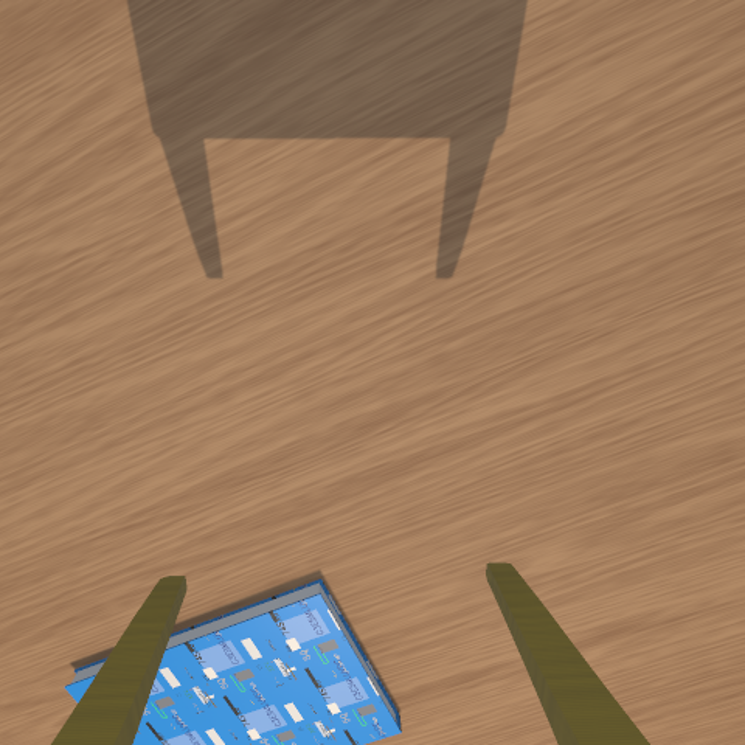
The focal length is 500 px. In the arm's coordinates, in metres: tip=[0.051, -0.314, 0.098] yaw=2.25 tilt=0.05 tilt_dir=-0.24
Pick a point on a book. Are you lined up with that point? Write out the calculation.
Book: at (264, 680)
Where the gripper would land: (340, 419)
Offset right in the picture ≈ -0.048 m
Offset up in the picture ≈ -0.162 m
Picture right, in the arm's axes = (cos(yaw), sin(yaw)) = (cos(2.25), sin(2.25)) = (-0.628, 0.778)
Picture up, in the arm's axes = (-sin(yaw), cos(yaw)) = (-0.778, -0.628)
Move = offset right * picture right + offset up * picture up = -0.048 * (-0.628, 0.778) + (-0.162) * (-0.778, -0.628) = (0.156, 0.064) m
New position = tip + move = (0.051, -0.314) + (0.156, 0.064) = (0.207, -0.250) m
Distance to move = sqrt(0.156^2 + 0.064^2) = 0.169 m
Lined up (within 0.02 m)? 0.169 >= 0.02, so no
